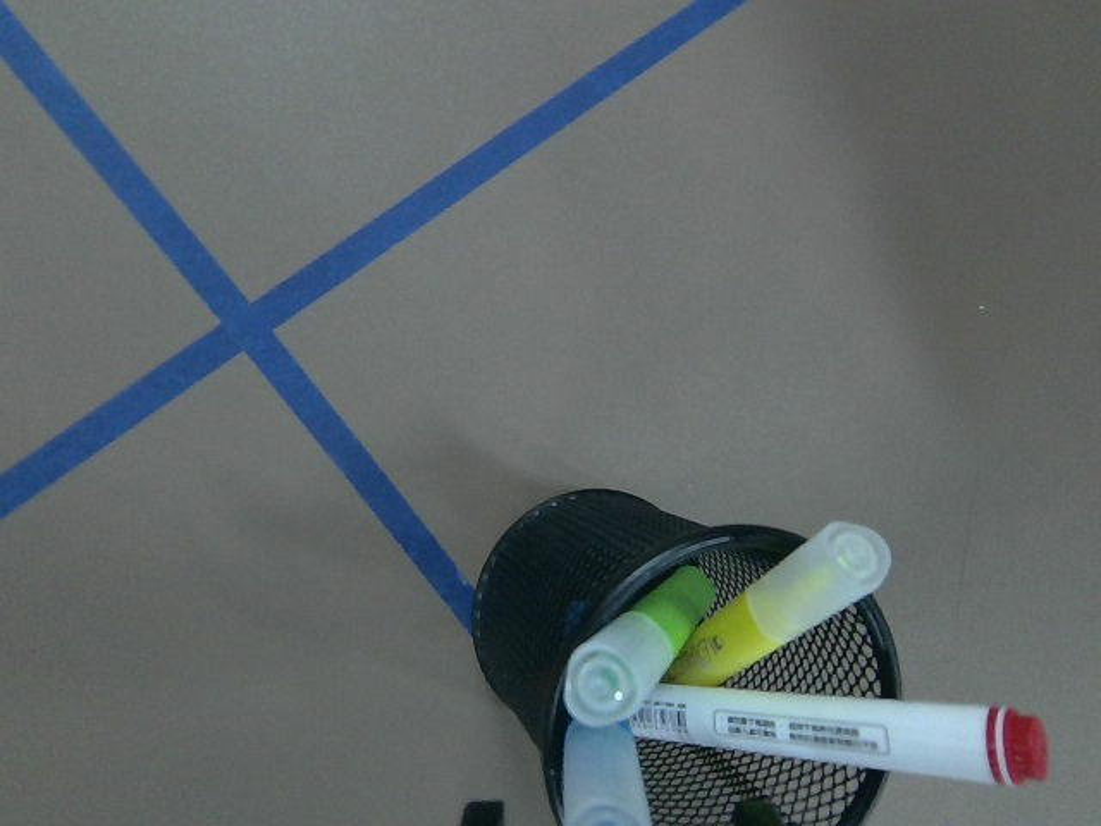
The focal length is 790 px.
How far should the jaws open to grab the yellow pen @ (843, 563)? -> About 1.5 cm
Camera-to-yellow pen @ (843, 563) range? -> About 16.2 cm
